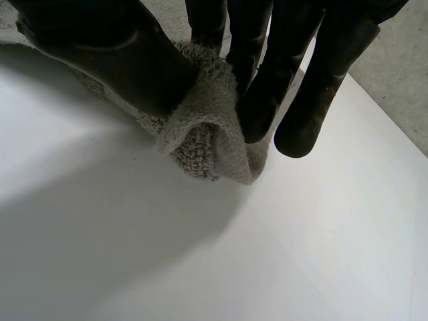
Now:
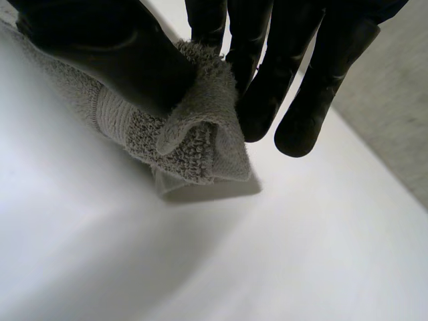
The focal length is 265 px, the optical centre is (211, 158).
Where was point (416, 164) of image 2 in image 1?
out of view
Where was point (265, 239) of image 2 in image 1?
[307, 184]
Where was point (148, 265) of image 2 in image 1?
[154, 208]
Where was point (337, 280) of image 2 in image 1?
[391, 238]
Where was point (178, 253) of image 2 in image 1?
[198, 193]
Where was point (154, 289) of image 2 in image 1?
[168, 245]
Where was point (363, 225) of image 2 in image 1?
[399, 178]
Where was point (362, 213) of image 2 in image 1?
[396, 167]
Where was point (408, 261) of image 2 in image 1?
out of view
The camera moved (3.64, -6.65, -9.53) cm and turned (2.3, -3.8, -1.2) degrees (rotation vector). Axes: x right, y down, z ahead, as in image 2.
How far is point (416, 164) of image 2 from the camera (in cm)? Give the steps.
In image 1: out of view, so can't triangulate
Estimated depth ≈ 59.6 cm
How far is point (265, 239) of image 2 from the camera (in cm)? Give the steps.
In image 1: (307, 184)
Lens distortion: small
Without the rotation = (307, 184) rotated by (-2.3, 3.8, 1.2) degrees = (327, 198)
Parallax in x = 327 - 265 = 62 px
Pixels from centre = 327 - 211 = 116 px
Depth = (focal length × move right - pixels from centre × move ahead) / parallax = (265 × 3.64 - 116 × (-9.53)) / 62 = (964.6 - (-1105.48)) / 62 = 2070.08 / 62 = 33.4 cm
